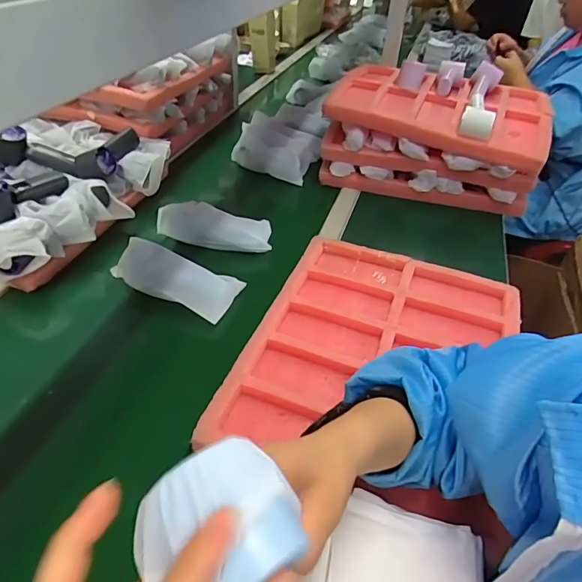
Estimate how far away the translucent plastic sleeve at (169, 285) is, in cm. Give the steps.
Edges: (121, 255), (231, 305)
True size ≈ 18.5 cm
Apparent size = √((231 − 121)² + (305 − 255)²) = 121 px
Focal length ≈ 460 px
Distance = focal length × true size ÷ apparent size = 460 × 18.5 ÷ 121 = 70.3 cm
